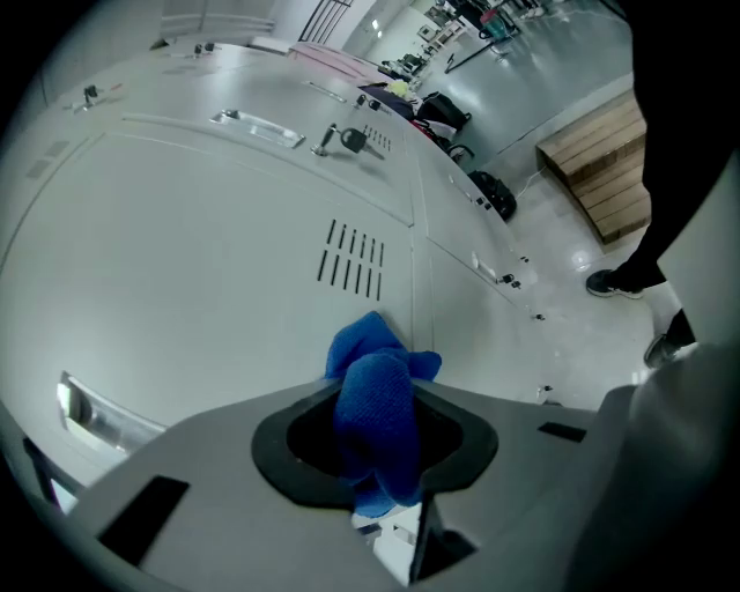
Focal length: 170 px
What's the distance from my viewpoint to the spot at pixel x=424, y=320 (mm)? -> Roughly 189 mm.
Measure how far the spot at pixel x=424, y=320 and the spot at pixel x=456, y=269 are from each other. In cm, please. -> Approximately 13.0 cm.
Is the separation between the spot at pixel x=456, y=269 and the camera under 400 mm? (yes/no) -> Yes.
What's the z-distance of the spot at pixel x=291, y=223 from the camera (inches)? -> Looks like 5.3 in.
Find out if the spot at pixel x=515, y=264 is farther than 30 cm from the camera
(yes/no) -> Yes.
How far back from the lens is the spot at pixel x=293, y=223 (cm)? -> Maybe 13.5 cm.
